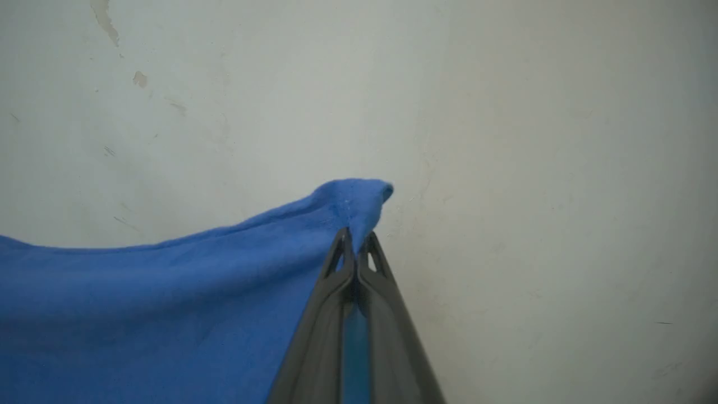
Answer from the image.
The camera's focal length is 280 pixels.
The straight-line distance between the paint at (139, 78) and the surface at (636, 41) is 561 millimetres.
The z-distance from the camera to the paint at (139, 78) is 323 millimetres.
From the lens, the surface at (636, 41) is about 275 millimetres away.
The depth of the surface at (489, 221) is 357 millimetres.
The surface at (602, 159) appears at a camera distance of 325 millimetres.
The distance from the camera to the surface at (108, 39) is 310 millimetres.
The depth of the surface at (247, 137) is 334 millimetres.
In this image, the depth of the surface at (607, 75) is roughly 295 millimetres.
